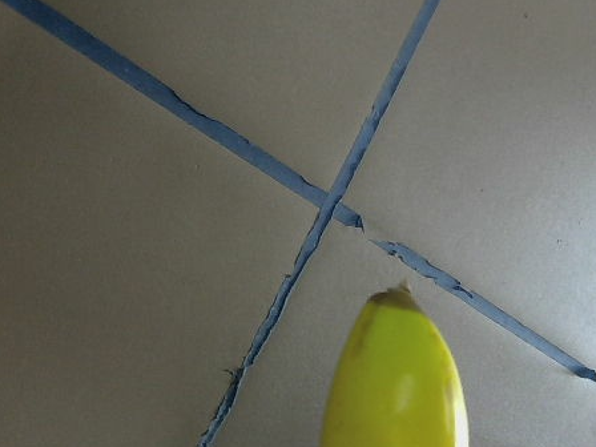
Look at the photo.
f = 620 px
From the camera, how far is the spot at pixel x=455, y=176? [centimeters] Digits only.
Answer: 41.0
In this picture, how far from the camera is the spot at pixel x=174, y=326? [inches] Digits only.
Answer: 12.8
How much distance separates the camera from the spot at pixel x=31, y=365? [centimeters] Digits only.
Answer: 29.2
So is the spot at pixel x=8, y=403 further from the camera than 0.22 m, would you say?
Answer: yes
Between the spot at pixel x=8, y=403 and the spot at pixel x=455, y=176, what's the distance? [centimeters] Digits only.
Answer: 29.2
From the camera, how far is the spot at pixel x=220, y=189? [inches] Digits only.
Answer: 12.9
